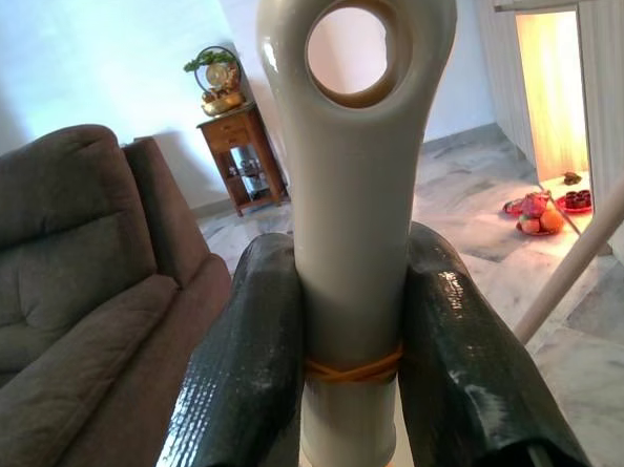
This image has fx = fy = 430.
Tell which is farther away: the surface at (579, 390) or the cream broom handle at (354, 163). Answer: The surface at (579, 390) is farther.
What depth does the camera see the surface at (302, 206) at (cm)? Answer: Somewhere near 7.7 cm.
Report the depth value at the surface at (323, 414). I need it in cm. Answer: Roughly 8.9 cm.
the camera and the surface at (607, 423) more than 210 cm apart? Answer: No.
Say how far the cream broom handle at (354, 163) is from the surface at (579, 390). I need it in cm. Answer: Just about 118.7 cm.
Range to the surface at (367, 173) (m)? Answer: The camera is 0.063 m from the surface at (367, 173).
